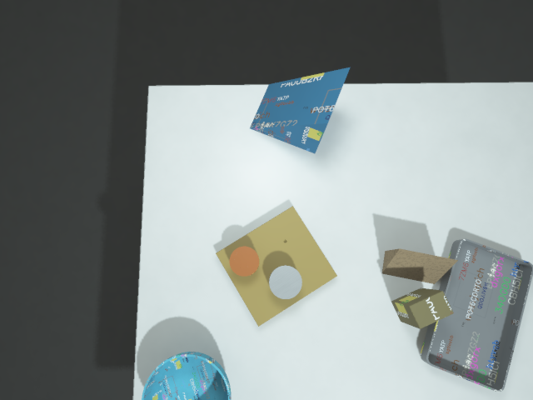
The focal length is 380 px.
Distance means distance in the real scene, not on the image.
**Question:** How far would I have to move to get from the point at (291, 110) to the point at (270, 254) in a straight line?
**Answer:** Roughly 23.8 cm

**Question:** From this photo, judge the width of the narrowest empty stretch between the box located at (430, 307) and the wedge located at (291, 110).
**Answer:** Roughly 28.1 cm

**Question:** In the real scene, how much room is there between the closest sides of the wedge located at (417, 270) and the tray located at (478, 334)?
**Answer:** Roughly 1.0 cm

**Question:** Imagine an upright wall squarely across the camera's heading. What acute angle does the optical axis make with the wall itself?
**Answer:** Roughly 10 deg

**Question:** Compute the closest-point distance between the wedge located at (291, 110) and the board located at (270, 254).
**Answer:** Roughly 10.5 cm

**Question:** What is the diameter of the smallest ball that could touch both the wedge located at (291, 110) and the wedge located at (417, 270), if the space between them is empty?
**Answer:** Roughly 20.6 cm

